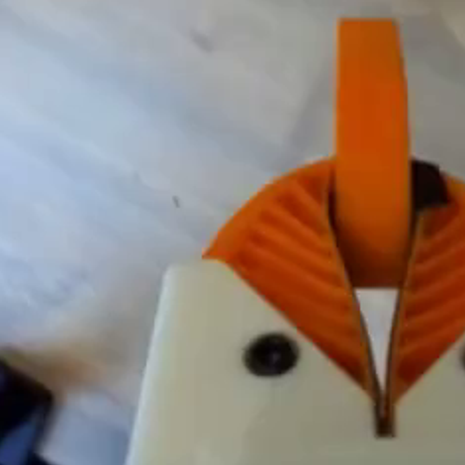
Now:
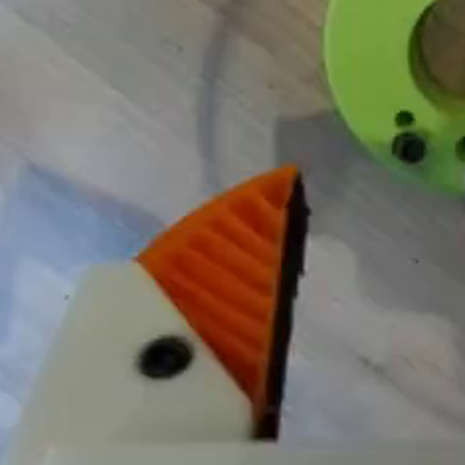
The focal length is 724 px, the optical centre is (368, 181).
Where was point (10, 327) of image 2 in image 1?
out of view
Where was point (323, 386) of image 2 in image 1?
[170, 95]
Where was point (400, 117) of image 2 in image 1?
out of view
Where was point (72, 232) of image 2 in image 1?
out of view
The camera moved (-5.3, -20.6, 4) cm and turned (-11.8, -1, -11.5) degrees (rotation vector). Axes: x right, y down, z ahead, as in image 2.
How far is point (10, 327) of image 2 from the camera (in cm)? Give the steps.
In image 1: out of view, so can't triangulate
Depth ≈ 29.8 cm
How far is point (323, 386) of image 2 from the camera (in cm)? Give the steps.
In image 1: (170, 95)
Lens distortion: small
Without the rotation = (170, 95) rotated by (11.8, 1, 11.5) degrees = (211, -100)
Disparity in y = -100 − 386 = -486 px
Pixels from centre = -100 − 181 = -281 px
Depth = (focal length × move down − pixels from centre × move ahead) ÷ disparity = (724 × (-20.6) − (-281) × 4) ÷ (-486) = (-14914.4 − (-1124)) ÷ (-486) = -13790.4 ÷ (-486) = 28.4 cm
